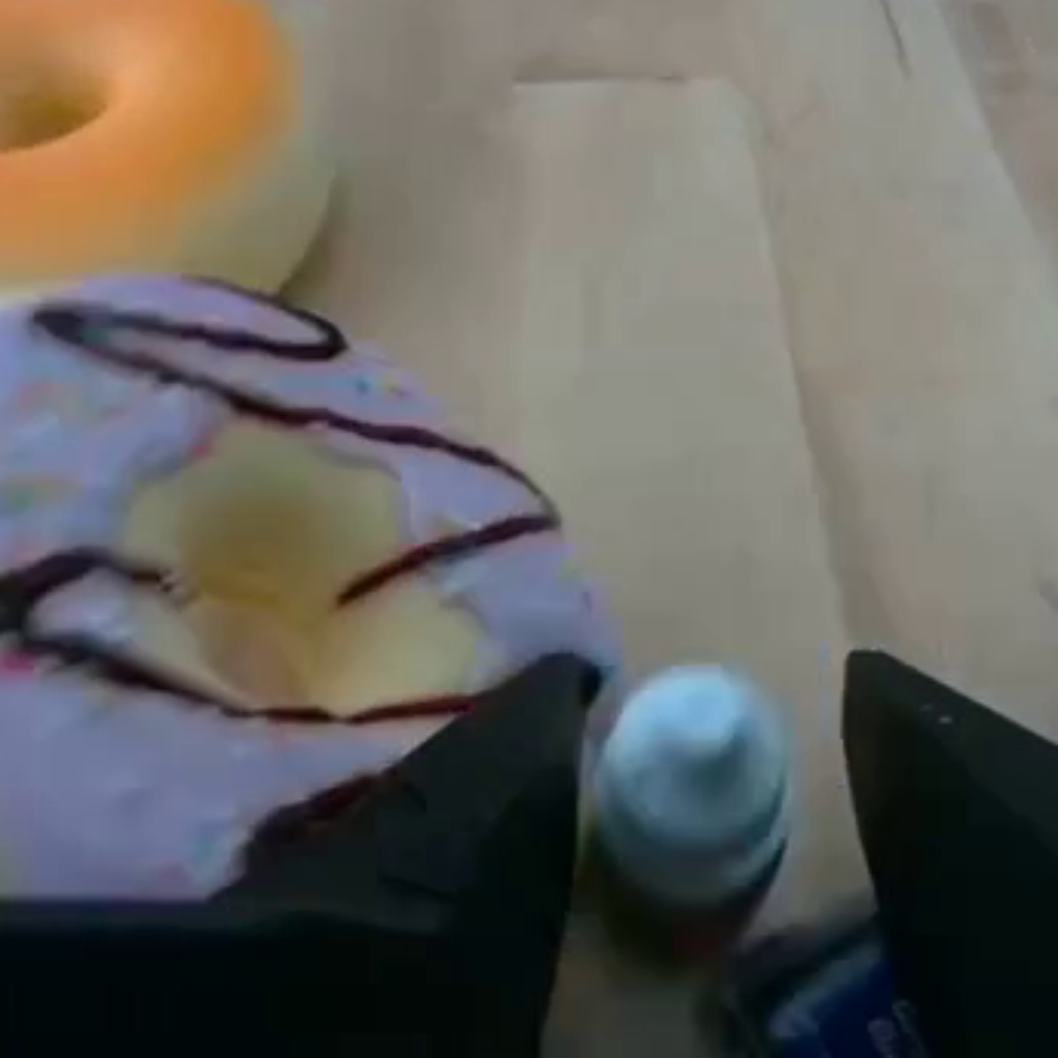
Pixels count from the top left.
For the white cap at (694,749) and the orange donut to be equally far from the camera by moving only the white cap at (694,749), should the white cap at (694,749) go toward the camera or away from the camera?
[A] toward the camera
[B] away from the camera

[B] away from the camera

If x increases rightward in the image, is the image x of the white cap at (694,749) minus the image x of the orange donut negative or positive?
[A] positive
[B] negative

[A] positive

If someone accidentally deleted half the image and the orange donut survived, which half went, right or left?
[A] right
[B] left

[A] right

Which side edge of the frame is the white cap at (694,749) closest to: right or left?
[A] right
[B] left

[A] right

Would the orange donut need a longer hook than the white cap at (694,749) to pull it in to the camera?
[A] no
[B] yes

[B] yes

